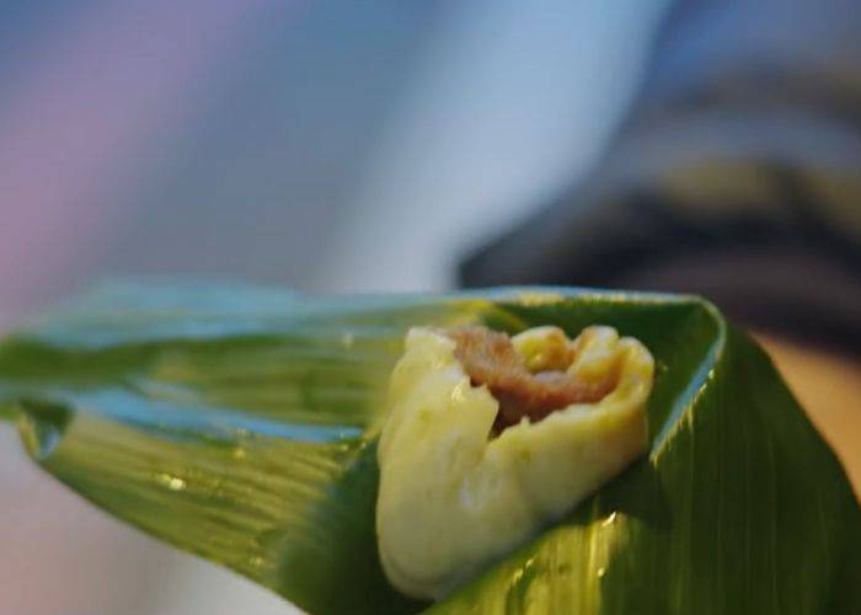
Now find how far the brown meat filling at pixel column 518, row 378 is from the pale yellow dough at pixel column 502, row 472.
1.7 centimetres
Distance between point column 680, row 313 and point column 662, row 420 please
2.9 centimetres
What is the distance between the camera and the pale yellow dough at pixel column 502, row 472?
31.0 centimetres
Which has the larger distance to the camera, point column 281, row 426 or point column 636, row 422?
Point column 281, row 426
